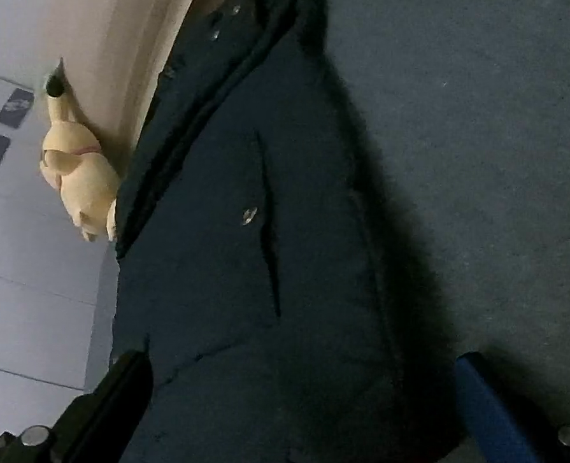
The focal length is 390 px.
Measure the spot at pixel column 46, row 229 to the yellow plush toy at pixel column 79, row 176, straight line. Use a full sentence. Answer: The distance from the spot at pixel column 46, row 229 to the yellow plush toy at pixel column 79, row 176 is 0.971 meters.
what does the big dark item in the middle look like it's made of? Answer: Woven fabric, maybe denim
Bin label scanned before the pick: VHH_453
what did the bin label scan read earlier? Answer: The bin label read VHH_453.
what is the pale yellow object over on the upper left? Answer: It's a plush toy.
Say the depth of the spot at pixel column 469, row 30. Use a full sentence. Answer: The distance between the camera and the spot at pixel column 469, row 30 comes out to 0.154 meters.
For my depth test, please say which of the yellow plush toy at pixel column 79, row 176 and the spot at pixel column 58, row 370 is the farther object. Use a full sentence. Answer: Comparing how far the yellow plush toy at pixel column 79, row 176 and the spot at pixel column 58, row 370 are from the camera, the farther is the spot at pixel column 58, row 370.
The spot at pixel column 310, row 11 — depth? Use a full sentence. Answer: In this image, the depth of the spot at pixel column 310, row 11 is roughly 0.288 meters.
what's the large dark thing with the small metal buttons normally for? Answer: It's normally worn as clothing.
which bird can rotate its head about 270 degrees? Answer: Owls can turn their heads about 270 degrees.
